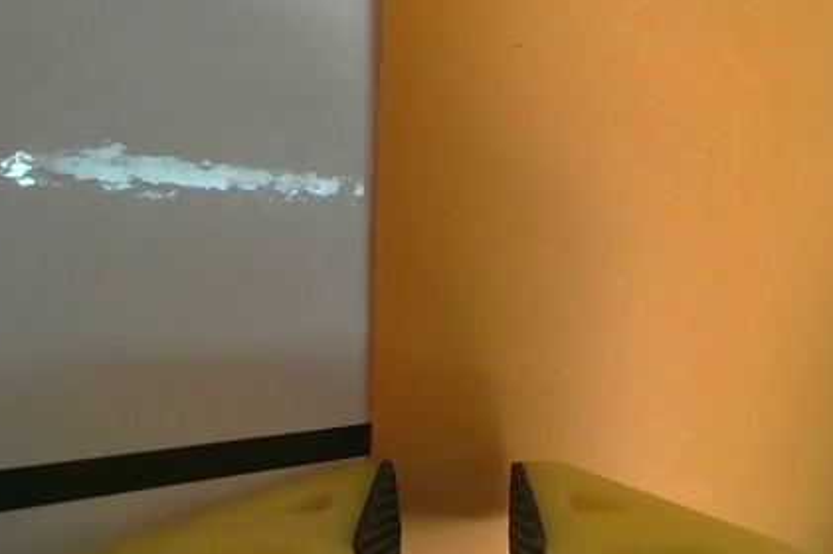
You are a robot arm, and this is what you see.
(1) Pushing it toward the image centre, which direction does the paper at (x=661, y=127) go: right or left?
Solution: left
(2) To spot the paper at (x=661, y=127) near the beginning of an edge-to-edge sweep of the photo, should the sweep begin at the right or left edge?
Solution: right
